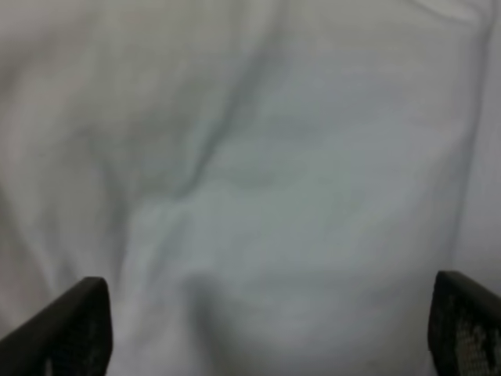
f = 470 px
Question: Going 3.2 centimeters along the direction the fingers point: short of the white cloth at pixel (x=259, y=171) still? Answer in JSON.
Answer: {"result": true}

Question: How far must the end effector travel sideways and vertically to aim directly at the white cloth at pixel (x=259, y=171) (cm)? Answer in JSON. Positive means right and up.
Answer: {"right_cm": 0.0, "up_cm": 1.1}

